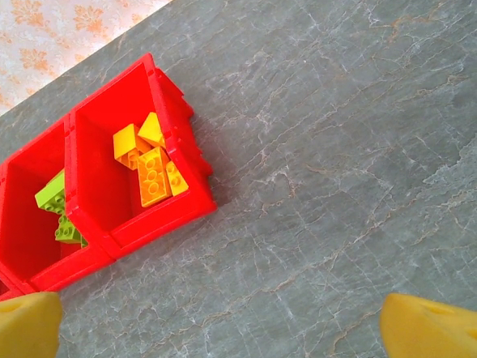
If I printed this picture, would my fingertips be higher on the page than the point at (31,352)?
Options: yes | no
yes
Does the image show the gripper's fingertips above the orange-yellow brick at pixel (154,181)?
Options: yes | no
no
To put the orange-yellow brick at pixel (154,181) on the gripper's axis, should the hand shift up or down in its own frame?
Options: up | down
down
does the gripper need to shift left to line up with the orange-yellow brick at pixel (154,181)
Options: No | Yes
Yes
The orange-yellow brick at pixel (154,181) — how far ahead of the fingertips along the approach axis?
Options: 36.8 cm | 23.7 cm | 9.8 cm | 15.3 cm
23.7 cm
